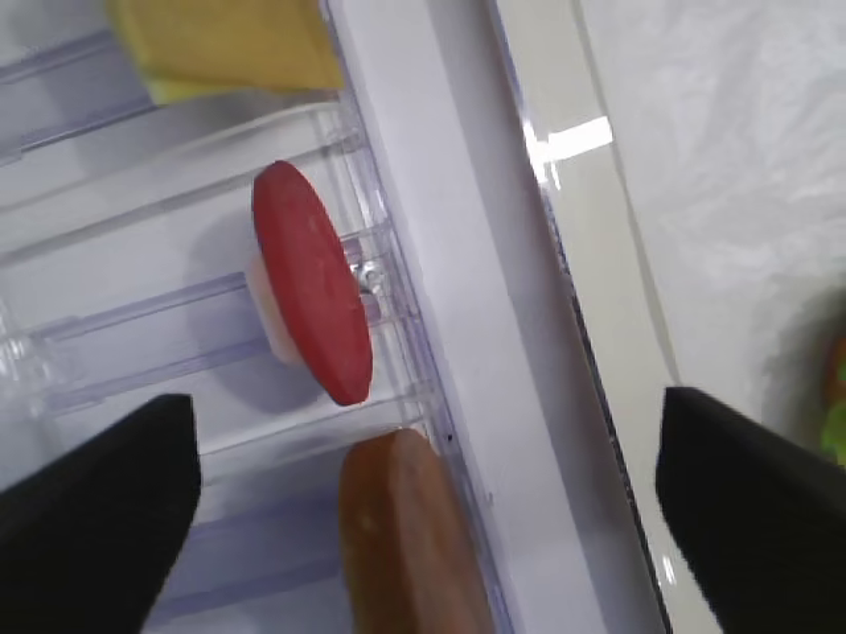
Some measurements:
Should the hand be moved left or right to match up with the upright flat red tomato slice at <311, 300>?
left

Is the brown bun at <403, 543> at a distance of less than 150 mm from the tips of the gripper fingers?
yes

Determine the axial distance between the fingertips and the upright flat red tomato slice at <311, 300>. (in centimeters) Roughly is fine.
7 cm

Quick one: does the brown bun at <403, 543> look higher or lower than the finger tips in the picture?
lower

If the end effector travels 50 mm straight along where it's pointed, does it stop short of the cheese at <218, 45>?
yes

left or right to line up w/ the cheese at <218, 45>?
left

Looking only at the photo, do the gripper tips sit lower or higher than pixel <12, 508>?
higher

